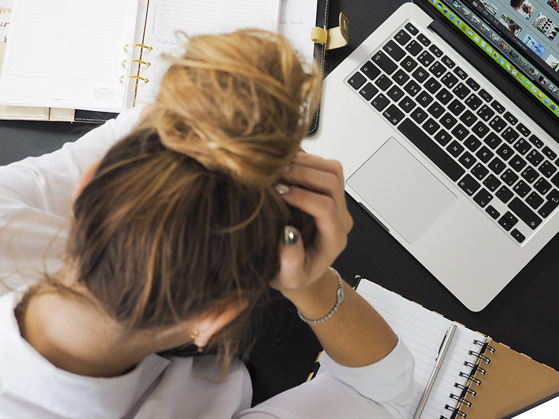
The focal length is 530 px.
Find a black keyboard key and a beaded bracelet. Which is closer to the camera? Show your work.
Black keyboard key: pixel (431, 150), depth ~ 60.9 cm
Beaded bracelet: pixel (335, 307), depth ~ 52.3 cm
Depths: 52.3 < 60.9
Answer: beaded bracelet
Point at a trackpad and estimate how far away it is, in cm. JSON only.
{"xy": [401, 190], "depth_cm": 60.8}
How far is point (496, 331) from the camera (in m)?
0.598
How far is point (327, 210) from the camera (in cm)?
40.5
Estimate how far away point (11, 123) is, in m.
0.624
